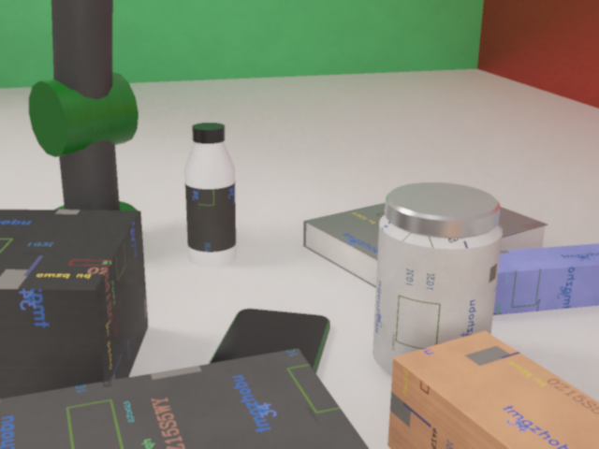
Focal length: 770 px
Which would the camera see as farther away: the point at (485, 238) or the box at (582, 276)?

The box at (582, 276).

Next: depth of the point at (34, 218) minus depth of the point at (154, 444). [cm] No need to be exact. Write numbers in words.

Twenty centimetres.

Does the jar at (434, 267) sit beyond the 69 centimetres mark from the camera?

No.

